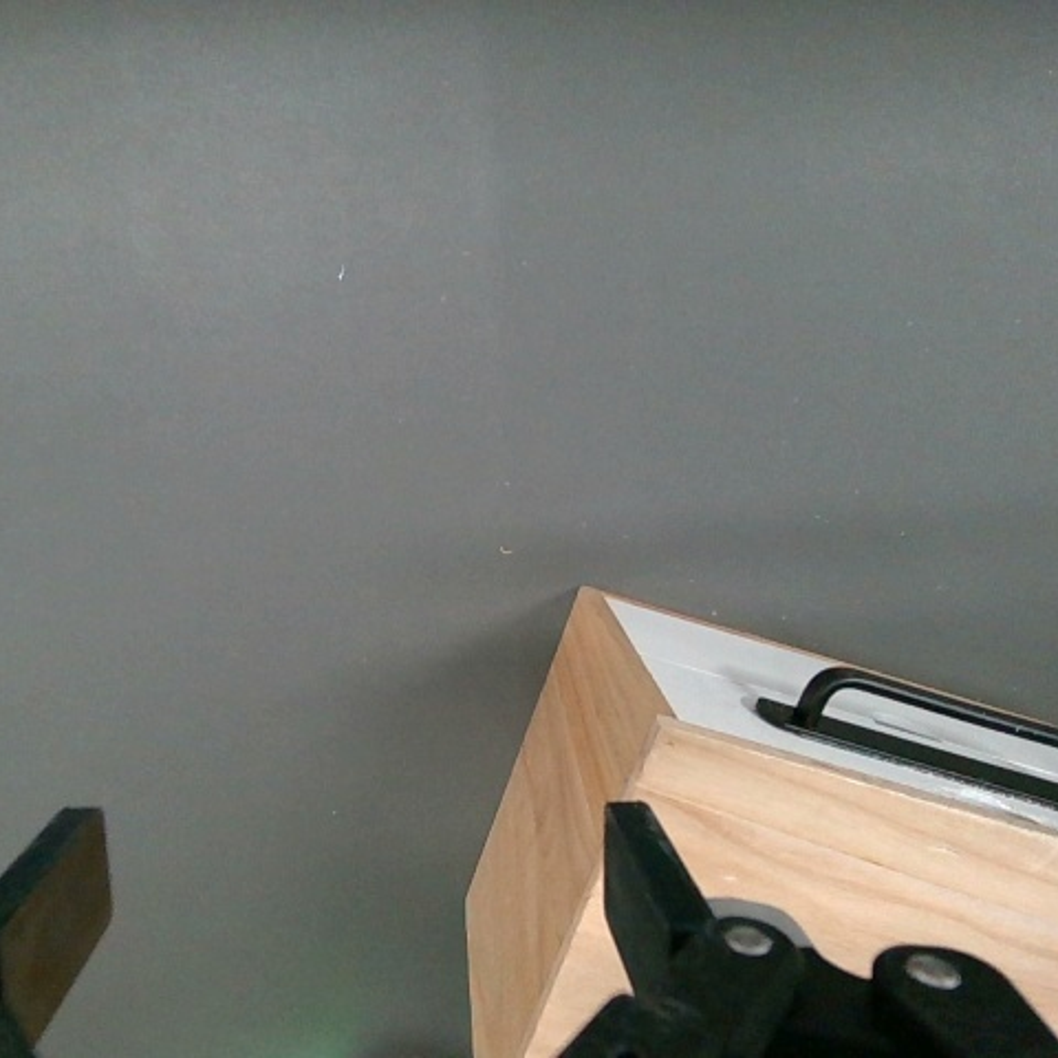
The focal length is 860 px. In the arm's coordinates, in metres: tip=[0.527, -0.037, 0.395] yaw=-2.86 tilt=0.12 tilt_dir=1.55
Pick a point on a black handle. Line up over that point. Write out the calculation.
Black handle: at (990, 721)
Spot straight below the gripper: (419, 506)
Gap right in the image ~ 0.282 m
Gap up in the image ~ -0.083 m
Image right, in the arm's axes = (cos(yaw), sin(yaw)) = (cos(-2.86), sin(-2.86)) = (-0.961, -0.278)
Image up, in the arm's axes = (-sin(yaw), cos(yaw)) = (0.278, -0.961)
Move = gap right * image right + gap up * image up = 0.282 * (-0.961, -0.278) + (-0.083) * (0.278, -0.961) = (-0.294, 0.001) m
Goal = tip + move = (0.527, -0.037) + (-0.294, 0.001) = (0.233, -0.036) m
Length of the move = sqrt((-0.294)**2 + 0.001**2) = 0.294 m
Lined up before moving (within 0.02 m)? 0.294 >= 0.02, so no
